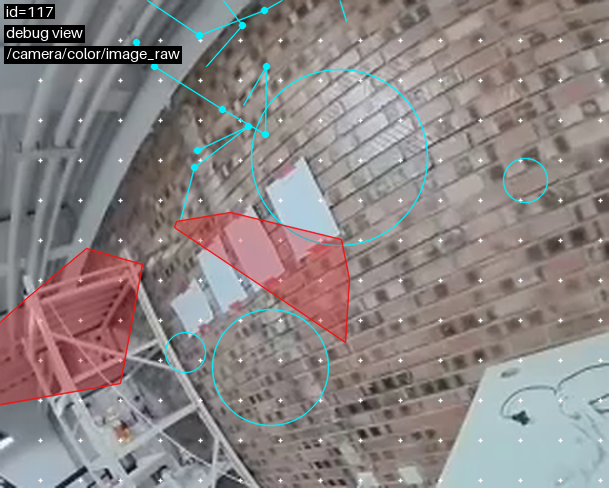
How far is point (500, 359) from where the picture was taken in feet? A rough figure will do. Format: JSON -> {"value_ft": 3}
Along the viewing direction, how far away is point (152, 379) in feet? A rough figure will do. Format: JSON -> {"value_ft": 8}
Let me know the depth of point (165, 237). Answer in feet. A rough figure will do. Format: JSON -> {"value_ft": 6}
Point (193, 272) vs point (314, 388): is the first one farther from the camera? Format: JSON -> {"value": true}
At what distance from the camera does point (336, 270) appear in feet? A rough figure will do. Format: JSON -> {"value_ft": 4}
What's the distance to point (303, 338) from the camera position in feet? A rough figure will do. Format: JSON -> {"value_ft": 4}
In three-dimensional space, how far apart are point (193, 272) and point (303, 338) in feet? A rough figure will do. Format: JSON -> {"value_ft": 2}
